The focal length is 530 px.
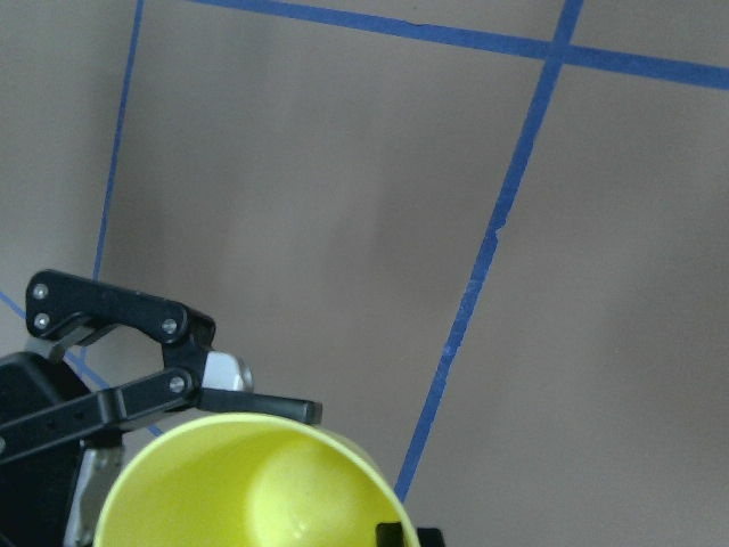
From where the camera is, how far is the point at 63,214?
0.605 meters

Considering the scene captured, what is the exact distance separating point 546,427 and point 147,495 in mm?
228

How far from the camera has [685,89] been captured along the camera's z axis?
10.26 inches

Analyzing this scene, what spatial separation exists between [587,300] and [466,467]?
0.441ft

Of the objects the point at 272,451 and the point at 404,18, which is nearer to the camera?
the point at 272,451

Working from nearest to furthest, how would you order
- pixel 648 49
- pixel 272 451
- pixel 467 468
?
pixel 272 451, pixel 648 49, pixel 467 468

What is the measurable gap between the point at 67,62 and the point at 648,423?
0.645 meters

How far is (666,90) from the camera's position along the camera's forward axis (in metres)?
0.265

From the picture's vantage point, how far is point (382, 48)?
0.355 meters

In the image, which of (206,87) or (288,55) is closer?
(288,55)

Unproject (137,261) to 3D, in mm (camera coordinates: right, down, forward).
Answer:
(-229, -10, 529)

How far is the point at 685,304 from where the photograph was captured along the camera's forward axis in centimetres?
26.7

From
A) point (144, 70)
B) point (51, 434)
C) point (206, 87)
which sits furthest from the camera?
point (144, 70)

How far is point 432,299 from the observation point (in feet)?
1.137

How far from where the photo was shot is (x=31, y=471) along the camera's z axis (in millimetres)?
169

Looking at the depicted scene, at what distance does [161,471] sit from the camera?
0.547ft

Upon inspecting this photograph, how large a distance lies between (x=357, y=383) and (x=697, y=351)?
0.706 ft

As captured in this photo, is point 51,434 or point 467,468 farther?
point 467,468

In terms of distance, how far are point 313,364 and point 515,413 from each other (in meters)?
0.158

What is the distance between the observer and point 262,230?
429 mm

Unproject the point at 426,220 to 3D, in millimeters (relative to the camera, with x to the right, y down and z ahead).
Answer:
(41, -34, 345)

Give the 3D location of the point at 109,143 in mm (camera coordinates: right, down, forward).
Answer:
(-263, -133, 543)

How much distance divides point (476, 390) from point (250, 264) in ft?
0.700
